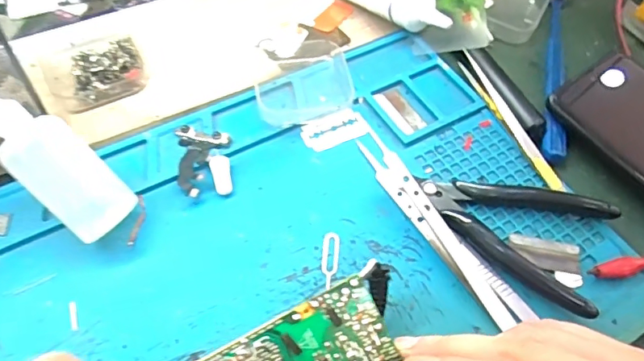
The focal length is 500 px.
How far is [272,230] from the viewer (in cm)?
28.7

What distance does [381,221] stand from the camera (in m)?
0.292

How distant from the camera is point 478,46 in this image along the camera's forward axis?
0.359 m

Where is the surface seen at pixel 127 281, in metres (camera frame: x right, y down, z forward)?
(-0.103, 0.053, 0.266)

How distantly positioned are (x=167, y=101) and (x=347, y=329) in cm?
20.8

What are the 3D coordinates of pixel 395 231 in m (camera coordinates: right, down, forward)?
(0.042, 0.029, 0.289)

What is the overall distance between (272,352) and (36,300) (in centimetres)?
13.4

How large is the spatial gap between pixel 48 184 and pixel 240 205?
0.100 metres

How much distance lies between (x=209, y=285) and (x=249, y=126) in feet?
0.348

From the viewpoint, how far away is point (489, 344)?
21.0 cm

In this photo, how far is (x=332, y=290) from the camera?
22.4 cm

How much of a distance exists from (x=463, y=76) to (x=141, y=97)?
22.4 centimetres

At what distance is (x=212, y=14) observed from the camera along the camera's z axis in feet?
1.286

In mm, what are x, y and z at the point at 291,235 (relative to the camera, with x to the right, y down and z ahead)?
(-17, 31, 286)

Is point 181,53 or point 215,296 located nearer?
point 215,296

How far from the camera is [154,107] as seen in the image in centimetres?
34.2

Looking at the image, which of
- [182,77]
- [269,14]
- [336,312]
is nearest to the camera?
[336,312]

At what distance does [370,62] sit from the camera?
36.3 centimetres

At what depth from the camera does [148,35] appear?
373mm

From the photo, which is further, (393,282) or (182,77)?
(182,77)

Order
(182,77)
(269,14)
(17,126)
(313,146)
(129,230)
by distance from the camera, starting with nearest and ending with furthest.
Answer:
1. (17,126)
2. (129,230)
3. (313,146)
4. (182,77)
5. (269,14)

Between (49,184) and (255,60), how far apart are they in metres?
0.172

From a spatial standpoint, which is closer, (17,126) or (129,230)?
(17,126)
